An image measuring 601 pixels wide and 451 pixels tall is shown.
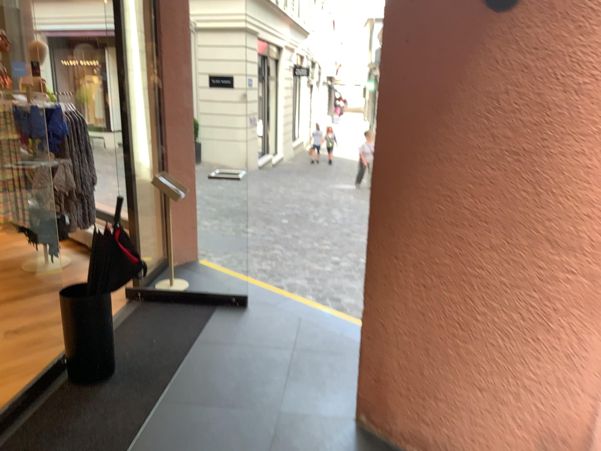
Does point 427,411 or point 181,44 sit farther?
point 181,44

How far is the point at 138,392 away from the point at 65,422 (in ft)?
1.16

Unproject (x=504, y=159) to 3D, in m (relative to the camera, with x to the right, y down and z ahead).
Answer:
(0.71, -0.22, 1.70)

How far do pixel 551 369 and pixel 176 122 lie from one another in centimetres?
334

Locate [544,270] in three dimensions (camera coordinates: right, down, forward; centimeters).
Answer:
(83, 15, 167)

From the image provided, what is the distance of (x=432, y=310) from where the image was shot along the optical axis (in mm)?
2018

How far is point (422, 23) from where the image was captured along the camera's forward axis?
1.81 m

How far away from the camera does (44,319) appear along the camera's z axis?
3.26 meters

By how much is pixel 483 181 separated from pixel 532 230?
0.77 feet

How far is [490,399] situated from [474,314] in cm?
33

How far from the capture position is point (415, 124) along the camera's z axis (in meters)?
1.91

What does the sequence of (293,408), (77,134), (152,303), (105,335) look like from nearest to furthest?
(293,408)
(105,335)
(152,303)
(77,134)

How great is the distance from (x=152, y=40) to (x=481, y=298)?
3203mm

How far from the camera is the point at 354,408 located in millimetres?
2443

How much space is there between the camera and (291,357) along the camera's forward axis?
2.88m

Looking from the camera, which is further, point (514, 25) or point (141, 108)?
point (141, 108)

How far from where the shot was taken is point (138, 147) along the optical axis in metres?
4.19

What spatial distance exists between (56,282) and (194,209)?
4.16ft

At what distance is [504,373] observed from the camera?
184 centimetres

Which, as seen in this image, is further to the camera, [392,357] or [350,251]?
[350,251]

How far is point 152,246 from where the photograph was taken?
4.20 meters

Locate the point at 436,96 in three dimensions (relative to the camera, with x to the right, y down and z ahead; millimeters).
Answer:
(514, -471, 1829)

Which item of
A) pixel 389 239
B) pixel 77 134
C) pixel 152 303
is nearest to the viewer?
pixel 389 239
